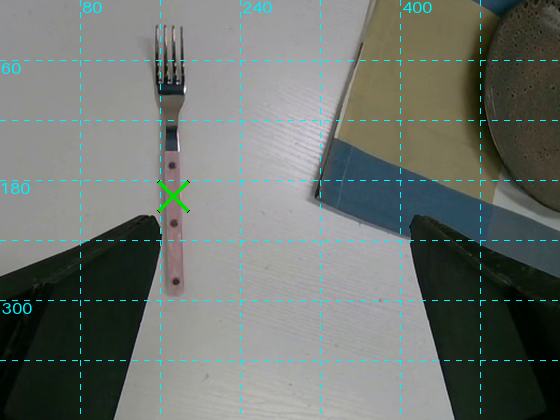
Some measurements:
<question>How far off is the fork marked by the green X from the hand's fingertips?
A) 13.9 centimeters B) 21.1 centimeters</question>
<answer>B</answer>
